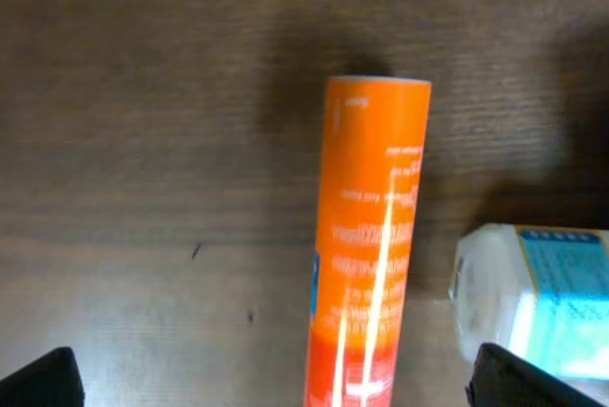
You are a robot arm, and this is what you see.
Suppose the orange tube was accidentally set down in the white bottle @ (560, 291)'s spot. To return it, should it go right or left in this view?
left
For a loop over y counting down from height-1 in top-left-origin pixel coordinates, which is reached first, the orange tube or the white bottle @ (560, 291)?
the white bottle
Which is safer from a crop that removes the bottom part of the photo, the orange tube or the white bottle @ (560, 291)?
the orange tube
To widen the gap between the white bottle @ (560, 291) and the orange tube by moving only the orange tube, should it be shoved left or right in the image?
left
